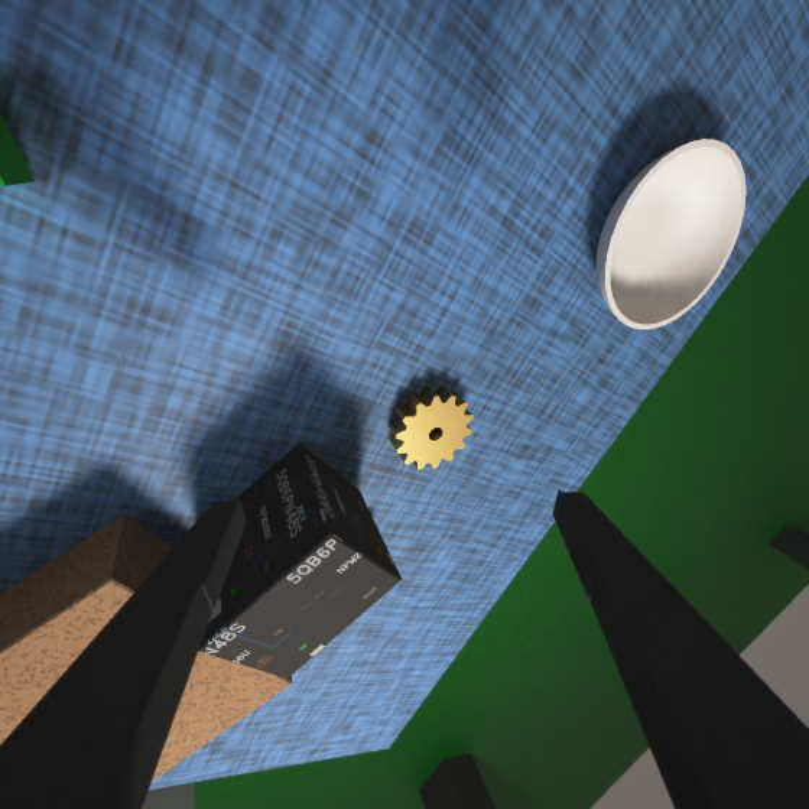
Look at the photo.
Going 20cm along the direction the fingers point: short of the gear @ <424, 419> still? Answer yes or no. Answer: No.
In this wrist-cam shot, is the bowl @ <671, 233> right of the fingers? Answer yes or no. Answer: Yes.
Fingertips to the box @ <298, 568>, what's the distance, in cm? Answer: 5.8cm.
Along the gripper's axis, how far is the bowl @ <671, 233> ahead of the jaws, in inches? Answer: 6.1in.
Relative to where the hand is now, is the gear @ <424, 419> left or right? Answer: Right.
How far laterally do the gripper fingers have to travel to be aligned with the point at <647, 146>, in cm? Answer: Right 12.7cm.
